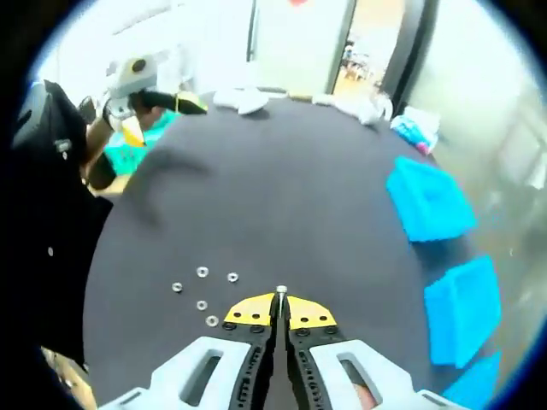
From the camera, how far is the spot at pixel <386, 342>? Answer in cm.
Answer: The camera is 12.5 cm from the spot at pixel <386, 342>.
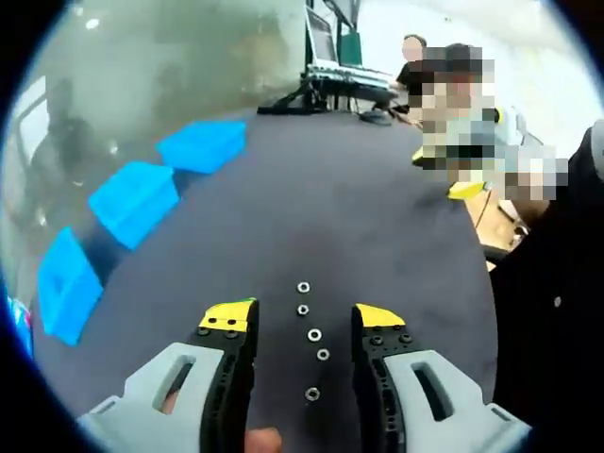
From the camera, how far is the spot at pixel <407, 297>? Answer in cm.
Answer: The camera is 15.2 cm from the spot at pixel <407, 297>.
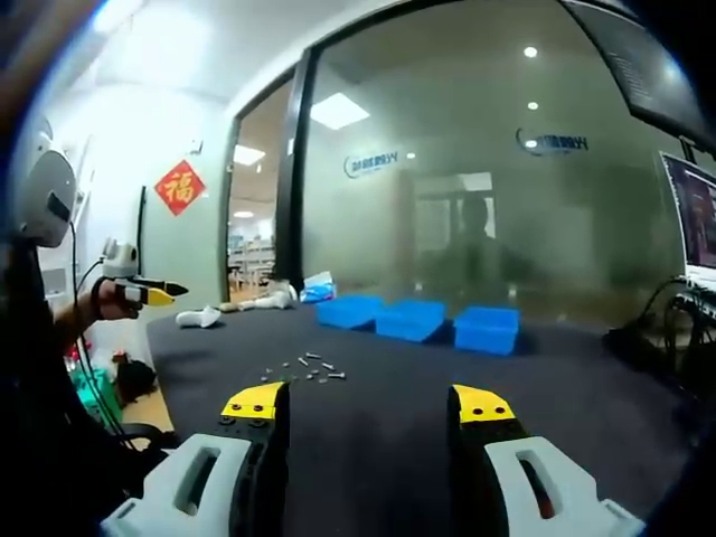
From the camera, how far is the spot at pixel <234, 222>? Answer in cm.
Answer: The camera is 165.1 cm from the spot at pixel <234, 222>.
